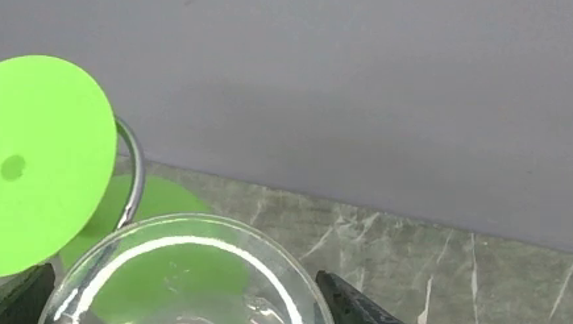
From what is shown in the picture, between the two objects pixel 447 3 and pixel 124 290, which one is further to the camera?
pixel 447 3

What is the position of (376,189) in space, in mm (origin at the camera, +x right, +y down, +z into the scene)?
(77, 25, 516)

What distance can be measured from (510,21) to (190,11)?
0.191 m

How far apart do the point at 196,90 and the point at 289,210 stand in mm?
152

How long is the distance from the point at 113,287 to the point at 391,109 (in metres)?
0.324

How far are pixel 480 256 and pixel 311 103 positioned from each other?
0.221 meters

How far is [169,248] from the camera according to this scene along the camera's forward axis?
130 millimetres

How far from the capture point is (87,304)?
12.3 centimetres

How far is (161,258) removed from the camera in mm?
129

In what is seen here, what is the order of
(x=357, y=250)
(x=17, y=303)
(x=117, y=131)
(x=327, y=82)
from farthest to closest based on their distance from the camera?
(x=357, y=250) → (x=327, y=82) → (x=117, y=131) → (x=17, y=303)

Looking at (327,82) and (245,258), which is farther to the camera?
(327,82)

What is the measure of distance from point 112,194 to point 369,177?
1.179 ft

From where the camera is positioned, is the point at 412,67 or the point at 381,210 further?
the point at 381,210

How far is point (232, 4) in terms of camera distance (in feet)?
1.200

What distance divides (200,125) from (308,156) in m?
0.096

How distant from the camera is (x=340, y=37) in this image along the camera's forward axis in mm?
373

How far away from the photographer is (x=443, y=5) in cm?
33.7

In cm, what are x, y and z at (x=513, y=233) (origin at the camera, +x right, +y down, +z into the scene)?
(20.0, 6.5, 53.2)

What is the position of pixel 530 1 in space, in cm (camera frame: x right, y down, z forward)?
(12.6, -8.3, 32.4)

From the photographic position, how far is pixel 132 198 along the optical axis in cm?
16.7

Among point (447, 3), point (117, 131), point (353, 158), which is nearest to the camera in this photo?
point (117, 131)

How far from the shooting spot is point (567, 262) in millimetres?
531

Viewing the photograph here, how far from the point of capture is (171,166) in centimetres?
55.1
